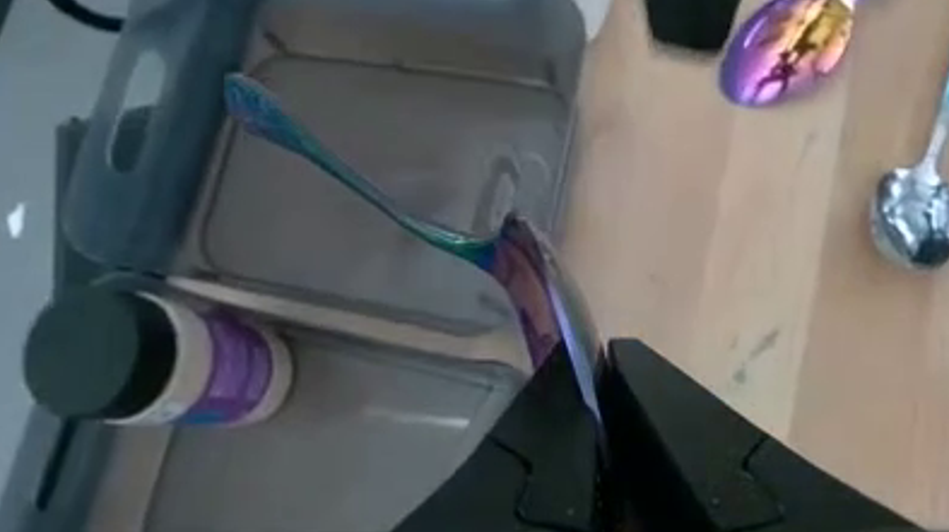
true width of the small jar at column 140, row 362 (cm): 4.6
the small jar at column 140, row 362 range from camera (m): 0.257
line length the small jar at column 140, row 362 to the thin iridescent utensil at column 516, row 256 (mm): 192
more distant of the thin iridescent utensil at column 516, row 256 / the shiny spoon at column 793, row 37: shiny spoon
